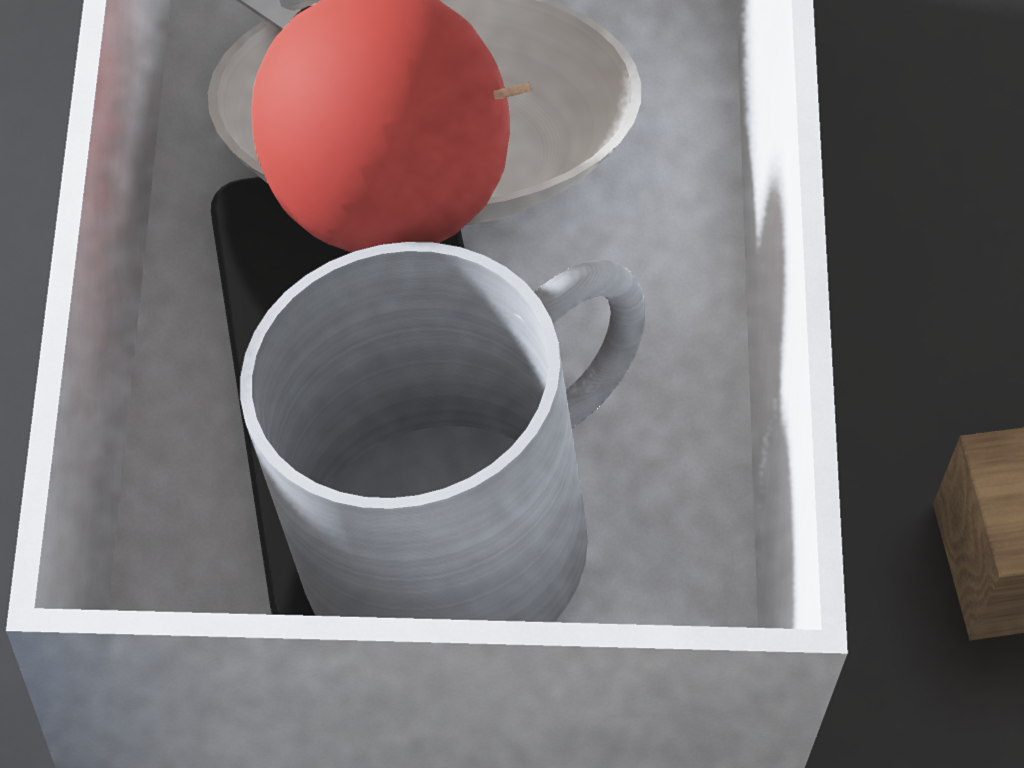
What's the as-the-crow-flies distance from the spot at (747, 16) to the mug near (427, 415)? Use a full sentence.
The estimated distance from the mug near (427, 415) to the spot at (747, 16) is 17.6 cm.

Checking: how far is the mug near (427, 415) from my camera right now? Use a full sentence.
The distance between the lens and the mug near (427, 415) is 73.7 cm.

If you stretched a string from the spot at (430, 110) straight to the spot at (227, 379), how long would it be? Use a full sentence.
Taking depth into account, the spot at (430, 110) and the spot at (227, 379) are 14.2 cm apart.

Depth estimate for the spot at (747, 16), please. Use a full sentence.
The estimated depth of the spot at (747, 16) from the camera is 80.5 cm.

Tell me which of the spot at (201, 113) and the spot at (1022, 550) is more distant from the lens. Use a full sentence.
Of the spot at (201, 113) and the spot at (1022, 550), the more remote from the camera is the spot at (201, 113).

